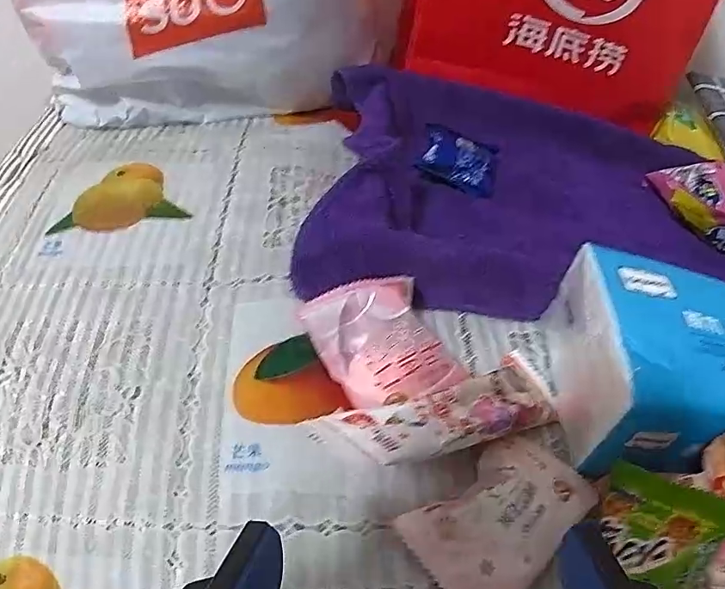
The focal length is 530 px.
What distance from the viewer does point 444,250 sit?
23.3 centimetres

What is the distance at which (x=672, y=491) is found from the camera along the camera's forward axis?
0.150 meters

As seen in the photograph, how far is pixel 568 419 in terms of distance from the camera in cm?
21.2

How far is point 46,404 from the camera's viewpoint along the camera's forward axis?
0.191m

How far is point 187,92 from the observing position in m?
0.335

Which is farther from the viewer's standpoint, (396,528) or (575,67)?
(575,67)

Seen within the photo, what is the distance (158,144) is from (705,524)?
0.361 m

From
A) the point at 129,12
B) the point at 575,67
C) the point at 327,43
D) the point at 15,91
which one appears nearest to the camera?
the point at 129,12

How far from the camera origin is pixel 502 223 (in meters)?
0.309

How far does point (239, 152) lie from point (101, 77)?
11.7 centimetres

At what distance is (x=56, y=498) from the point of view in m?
0.165

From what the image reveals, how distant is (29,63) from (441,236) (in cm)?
45.0

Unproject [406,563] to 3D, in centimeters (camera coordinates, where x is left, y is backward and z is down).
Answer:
(-1.4, -16.6, 9.3)

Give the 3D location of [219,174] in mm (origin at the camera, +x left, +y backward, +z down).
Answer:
(87, -310, -75)

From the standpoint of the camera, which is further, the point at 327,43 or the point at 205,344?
the point at 327,43

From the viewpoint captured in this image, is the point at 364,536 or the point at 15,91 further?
the point at 15,91

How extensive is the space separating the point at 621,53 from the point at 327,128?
0.759ft

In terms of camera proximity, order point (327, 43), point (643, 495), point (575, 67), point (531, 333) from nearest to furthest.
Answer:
point (643, 495)
point (531, 333)
point (327, 43)
point (575, 67)

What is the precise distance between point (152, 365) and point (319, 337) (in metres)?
0.073

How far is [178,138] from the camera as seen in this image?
0.336 meters

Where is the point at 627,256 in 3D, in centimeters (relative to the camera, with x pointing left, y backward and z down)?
(-11.7, -21.6, -2.1)

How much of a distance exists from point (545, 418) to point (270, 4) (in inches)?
11.14

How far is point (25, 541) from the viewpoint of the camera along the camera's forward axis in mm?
151
